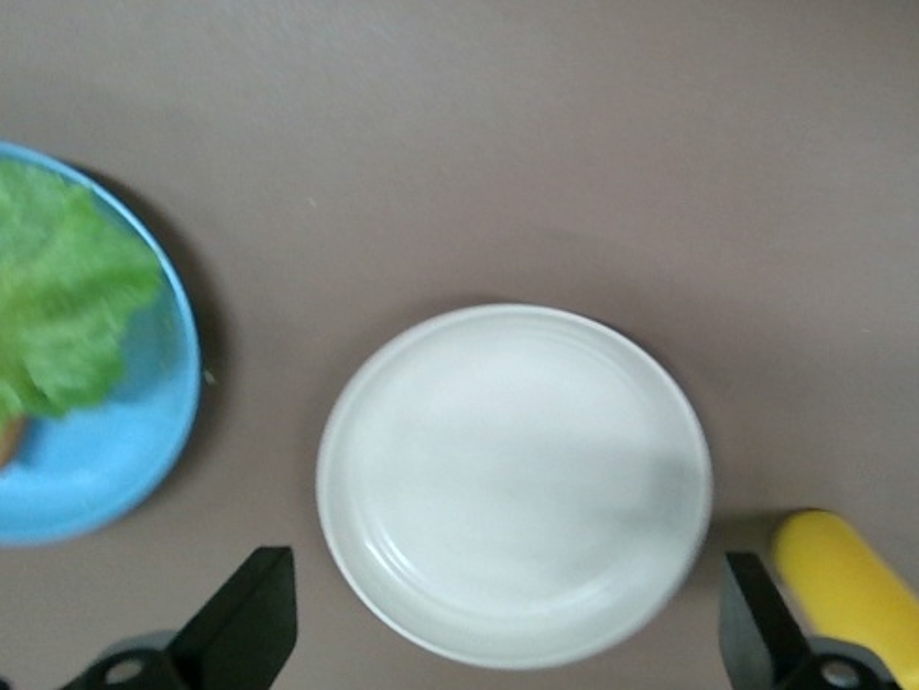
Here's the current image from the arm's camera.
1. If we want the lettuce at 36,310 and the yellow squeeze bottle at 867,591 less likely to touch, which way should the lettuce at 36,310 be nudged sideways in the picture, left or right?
Left
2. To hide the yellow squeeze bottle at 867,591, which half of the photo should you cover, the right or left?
Right
